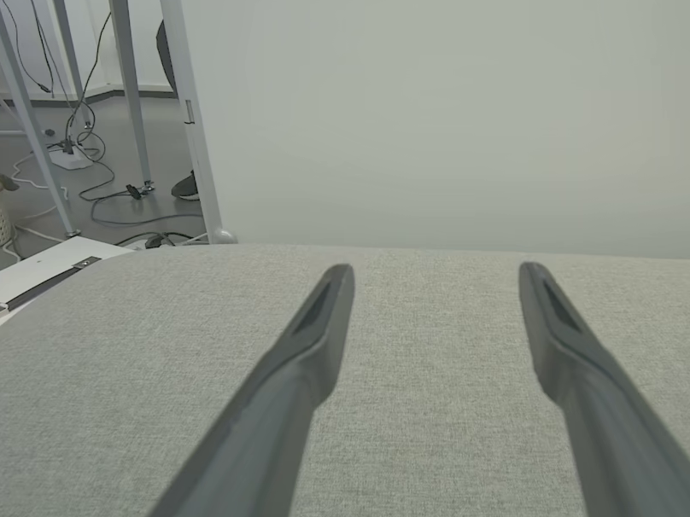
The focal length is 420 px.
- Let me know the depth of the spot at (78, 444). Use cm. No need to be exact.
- Looks like 25 centimetres.
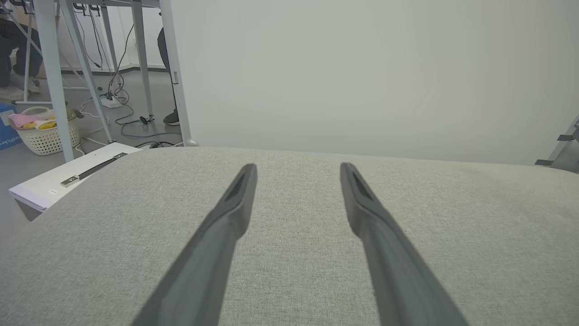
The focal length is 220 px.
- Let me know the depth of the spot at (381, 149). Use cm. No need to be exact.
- Looks like 62 centimetres.
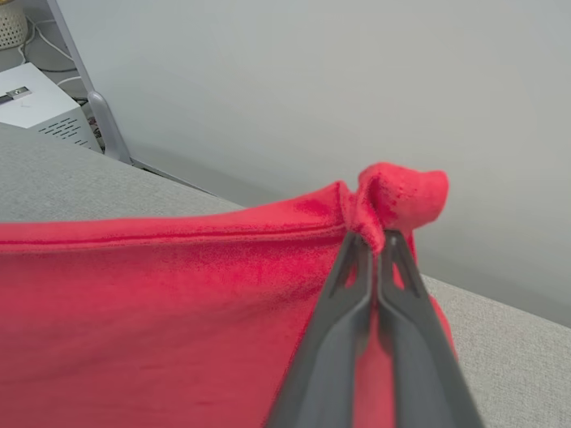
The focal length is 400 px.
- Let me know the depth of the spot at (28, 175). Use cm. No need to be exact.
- Looks like 49 centimetres.
